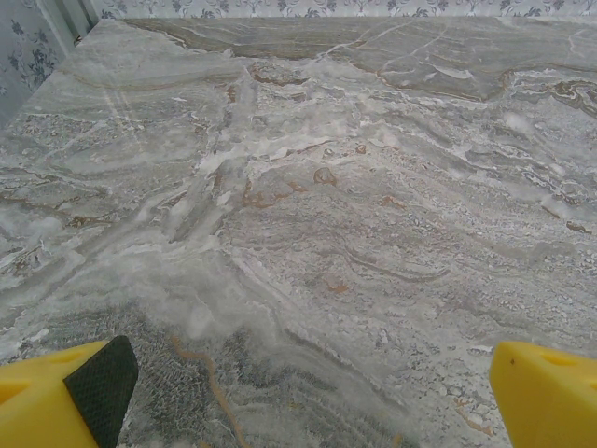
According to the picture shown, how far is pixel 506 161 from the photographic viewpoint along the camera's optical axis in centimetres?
22.6

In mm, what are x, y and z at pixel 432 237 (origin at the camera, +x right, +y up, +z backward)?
(68, -7, -193)

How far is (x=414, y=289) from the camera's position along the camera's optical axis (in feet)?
0.572

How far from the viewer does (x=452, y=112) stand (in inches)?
10.16

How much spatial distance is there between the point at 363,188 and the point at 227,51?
20.0 cm

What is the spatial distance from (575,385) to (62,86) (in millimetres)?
371

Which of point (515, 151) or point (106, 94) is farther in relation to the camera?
point (106, 94)

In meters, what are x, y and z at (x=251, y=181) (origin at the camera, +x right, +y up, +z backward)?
(-0.031, 0.026, -0.223)

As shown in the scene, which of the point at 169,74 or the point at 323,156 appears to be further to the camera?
the point at 169,74

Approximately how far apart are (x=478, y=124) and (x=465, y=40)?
0.401 ft

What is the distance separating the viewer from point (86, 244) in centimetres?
19.9

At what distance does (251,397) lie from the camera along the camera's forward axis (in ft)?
0.483

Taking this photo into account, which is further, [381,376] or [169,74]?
[169,74]

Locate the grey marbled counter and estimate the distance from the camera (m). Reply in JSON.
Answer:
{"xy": [308, 206], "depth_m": 0.209}

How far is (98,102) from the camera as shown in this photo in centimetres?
28.3

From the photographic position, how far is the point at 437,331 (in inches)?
6.35

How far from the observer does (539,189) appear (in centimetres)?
21.0

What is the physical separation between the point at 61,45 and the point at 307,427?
454 millimetres
